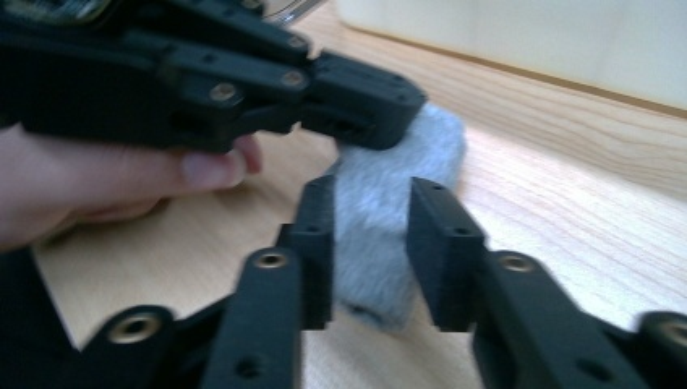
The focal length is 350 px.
How far does the small grey cloth at x=410, y=149 lie from the point of view of this shot?
[A] 18.6 centimeters
[B] 11.3 centimeters
[C] 6.9 centimeters
[D] 30.7 centimeters
Answer:
[B] 11.3 centimeters
How much is the distance from the surface at x=584, y=271 to the small grey cloth at x=410, y=149?
[A] 7.0 centimeters
[B] 19.4 centimeters
[C] 32.3 centimeters
[D] 11.6 centimeters
Answer:
[A] 7.0 centimeters
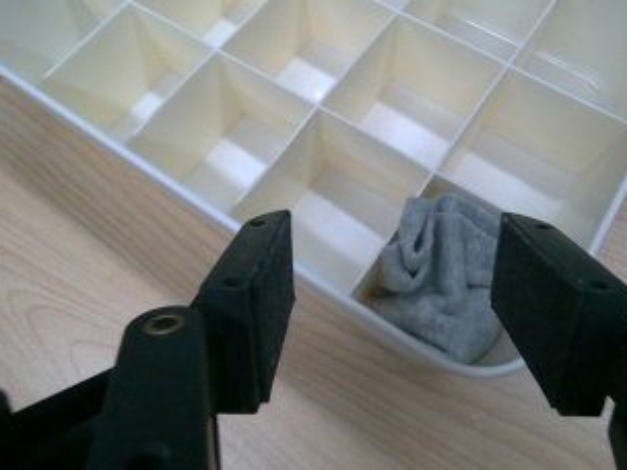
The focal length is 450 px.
How far does the balled grey sock at x=442, y=279 lie from the point of view of this shot?
[A] 12.5 centimeters
[B] 18.1 centimeters
Answer:
[B] 18.1 centimeters
How much is the distance from the balled grey sock at x=442, y=279 to the surface at x=520, y=93?
[A] 4.5 centimeters
[B] 6.5 centimeters
[C] 13.9 centimeters
[D] 9.5 centimeters
Answer:
[D] 9.5 centimeters
